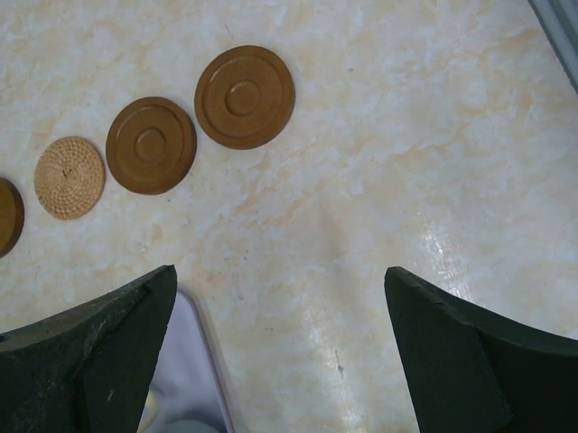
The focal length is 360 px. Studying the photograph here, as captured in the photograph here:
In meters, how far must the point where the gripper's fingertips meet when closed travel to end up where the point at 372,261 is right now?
0.206

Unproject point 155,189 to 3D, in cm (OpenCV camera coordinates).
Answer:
(-14.5, -3.2, 38.5)

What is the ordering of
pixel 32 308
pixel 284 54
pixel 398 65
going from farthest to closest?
pixel 32 308 → pixel 284 54 → pixel 398 65

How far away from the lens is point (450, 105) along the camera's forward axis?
33.1cm

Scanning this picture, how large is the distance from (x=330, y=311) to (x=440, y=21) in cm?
30.1

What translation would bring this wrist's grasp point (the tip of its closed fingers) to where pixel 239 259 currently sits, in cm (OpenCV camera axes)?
(-4.7, 2.1, 21.7)

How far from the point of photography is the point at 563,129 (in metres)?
0.308

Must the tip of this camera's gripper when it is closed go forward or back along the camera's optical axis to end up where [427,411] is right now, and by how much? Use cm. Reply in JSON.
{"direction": "back", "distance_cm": 4.5}

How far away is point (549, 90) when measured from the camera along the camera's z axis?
0.313 m

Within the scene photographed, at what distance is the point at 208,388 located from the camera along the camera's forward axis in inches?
14.16

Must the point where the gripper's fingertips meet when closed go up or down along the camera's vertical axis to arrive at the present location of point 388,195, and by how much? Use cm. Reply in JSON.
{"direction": "up", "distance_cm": 4.3}

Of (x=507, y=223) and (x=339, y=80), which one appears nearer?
(x=507, y=223)

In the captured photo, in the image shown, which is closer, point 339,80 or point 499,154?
point 499,154

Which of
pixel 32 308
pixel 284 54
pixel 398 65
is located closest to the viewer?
pixel 398 65

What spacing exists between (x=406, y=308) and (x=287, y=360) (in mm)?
254

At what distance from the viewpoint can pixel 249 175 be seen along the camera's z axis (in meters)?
0.371

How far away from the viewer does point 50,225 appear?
422mm

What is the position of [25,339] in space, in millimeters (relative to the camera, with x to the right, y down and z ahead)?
(-52, 24, 69)

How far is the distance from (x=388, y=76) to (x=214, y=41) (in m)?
0.196

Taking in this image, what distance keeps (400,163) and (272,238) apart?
0.145 meters

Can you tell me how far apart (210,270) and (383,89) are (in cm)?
25.3

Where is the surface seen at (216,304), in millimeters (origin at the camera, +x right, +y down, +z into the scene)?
(-75, 88, 368)

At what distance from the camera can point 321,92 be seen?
0.360 metres

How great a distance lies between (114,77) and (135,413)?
419 millimetres

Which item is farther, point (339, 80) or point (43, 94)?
point (43, 94)

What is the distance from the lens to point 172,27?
40.6 cm

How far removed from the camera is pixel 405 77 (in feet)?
1.125
